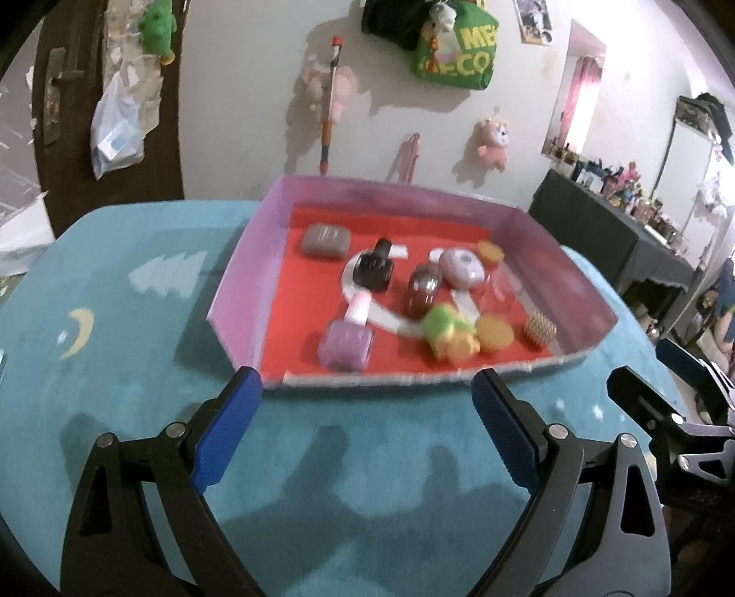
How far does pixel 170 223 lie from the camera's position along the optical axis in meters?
0.312

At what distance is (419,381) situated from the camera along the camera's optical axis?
0.501ft

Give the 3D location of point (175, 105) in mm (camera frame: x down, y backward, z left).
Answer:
(-807, -806, 814)

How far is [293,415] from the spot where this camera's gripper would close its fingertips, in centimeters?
7.1

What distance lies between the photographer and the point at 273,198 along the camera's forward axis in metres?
0.261

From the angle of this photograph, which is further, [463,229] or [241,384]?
[463,229]

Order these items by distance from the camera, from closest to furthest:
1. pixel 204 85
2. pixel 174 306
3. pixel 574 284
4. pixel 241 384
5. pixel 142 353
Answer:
pixel 241 384 < pixel 142 353 < pixel 174 306 < pixel 574 284 < pixel 204 85

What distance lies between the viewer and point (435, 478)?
14.3cm

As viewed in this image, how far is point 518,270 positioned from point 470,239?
79 mm

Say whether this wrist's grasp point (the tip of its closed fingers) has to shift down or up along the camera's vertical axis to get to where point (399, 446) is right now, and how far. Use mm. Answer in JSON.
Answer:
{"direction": "down", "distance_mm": 61}

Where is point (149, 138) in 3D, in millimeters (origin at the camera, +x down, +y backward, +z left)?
(-584, -716, 815)

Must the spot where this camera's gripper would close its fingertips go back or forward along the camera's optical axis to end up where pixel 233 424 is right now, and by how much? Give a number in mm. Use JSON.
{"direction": "back", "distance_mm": 48}

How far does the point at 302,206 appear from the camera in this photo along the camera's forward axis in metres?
0.312

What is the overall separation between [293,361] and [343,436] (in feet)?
0.210

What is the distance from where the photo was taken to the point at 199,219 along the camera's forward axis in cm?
32.6

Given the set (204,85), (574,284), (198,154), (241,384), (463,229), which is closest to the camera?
(241,384)

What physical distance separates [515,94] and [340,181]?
49.19 inches

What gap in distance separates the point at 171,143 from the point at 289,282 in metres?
1.178

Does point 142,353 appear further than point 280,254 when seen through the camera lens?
No

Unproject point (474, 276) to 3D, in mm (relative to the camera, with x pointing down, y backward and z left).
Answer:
(-17, -276, -112)

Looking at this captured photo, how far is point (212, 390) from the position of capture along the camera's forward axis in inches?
6.48

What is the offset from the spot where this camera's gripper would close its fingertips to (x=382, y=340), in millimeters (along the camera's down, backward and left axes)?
(2, -90, -13)

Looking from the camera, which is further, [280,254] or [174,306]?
[280,254]

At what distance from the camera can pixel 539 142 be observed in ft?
3.596

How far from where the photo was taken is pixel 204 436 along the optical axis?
0.064 metres

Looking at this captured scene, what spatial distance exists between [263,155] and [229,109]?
0.902ft

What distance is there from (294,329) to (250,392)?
0.117 metres
